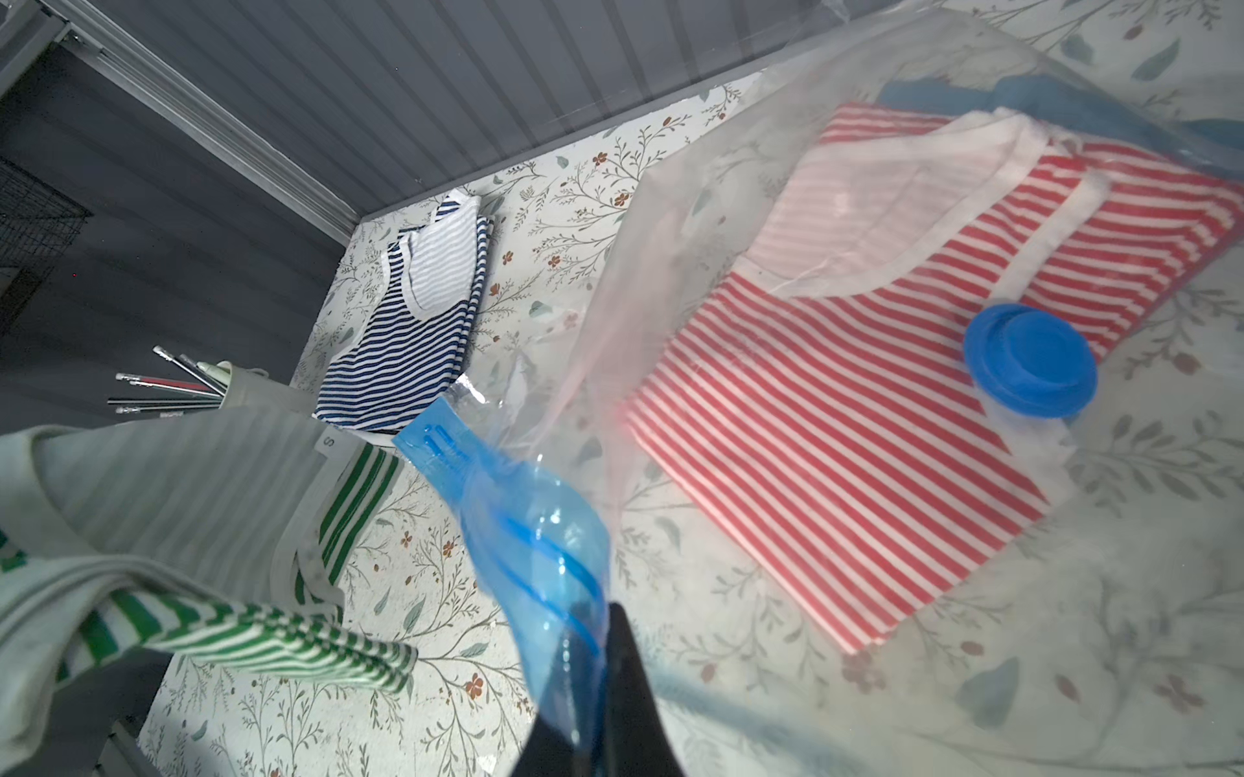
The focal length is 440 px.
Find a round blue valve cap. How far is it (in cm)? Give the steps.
Position in the image: (1031, 360)
Opposite edges: (1003, 406), (1059, 318)
Apparent size = √((1059 - 1003)² + (406 - 318)²) = 104 px
Physical size ≈ 4.5 cm
Distance = focal length · physical size / apparent size = 440 · 4.5 / 104 = 19.0 cm
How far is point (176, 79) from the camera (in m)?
0.59
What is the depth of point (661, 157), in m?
0.44
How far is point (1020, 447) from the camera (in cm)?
19.6
